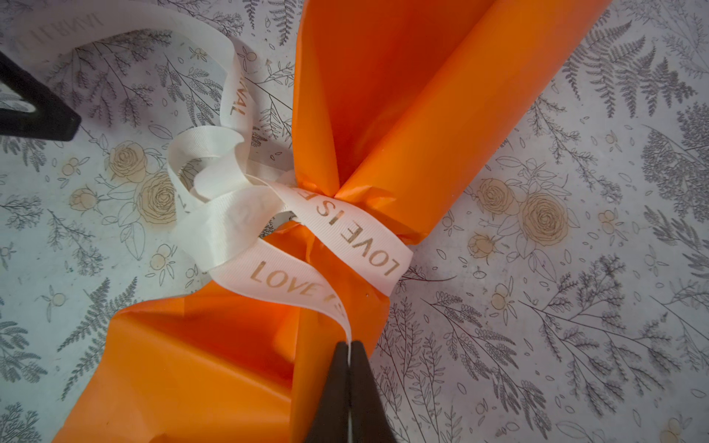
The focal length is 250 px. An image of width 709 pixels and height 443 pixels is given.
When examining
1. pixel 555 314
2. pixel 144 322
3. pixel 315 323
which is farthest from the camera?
pixel 555 314

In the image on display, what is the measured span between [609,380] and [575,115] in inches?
7.56

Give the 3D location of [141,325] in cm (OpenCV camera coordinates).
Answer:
(-10.2, 5.0, 12.1)

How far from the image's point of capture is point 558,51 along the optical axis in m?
0.134

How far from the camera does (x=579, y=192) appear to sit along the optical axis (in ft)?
0.651

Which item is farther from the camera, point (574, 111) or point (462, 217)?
point (574, 111)

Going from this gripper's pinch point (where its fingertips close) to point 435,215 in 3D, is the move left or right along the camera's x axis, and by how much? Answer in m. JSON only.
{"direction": "right", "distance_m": 0.048}

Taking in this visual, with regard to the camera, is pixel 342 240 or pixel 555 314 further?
pixel 555 314

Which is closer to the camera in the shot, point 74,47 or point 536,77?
point 536,77

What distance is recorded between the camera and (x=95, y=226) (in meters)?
0.178

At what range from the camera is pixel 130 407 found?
11.4cm

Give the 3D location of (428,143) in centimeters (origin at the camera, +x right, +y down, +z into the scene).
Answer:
(3.8, -3.3, 12.1)

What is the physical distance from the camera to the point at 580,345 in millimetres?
177

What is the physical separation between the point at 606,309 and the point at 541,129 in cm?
13.8

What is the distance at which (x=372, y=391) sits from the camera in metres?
0.069

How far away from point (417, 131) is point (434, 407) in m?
0.166

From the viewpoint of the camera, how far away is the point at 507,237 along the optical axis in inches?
7.45

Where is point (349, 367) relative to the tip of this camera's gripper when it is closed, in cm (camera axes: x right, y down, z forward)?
(0.1, -0.5, -1.5)

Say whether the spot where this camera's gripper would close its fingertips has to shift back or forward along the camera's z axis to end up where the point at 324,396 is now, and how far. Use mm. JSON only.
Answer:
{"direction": "back", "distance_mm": 27}

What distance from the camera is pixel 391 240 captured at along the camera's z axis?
0.372 ft

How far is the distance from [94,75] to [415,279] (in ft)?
0.963

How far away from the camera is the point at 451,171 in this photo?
129mm

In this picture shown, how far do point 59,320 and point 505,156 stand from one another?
0.341m

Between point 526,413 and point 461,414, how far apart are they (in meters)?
0.044

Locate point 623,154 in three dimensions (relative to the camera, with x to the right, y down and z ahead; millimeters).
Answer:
(228, -48, 206)

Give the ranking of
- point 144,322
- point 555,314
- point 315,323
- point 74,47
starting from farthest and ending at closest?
point 74,47, point 555,314, point 144,322, point 315,323

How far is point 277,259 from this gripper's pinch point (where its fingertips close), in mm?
47
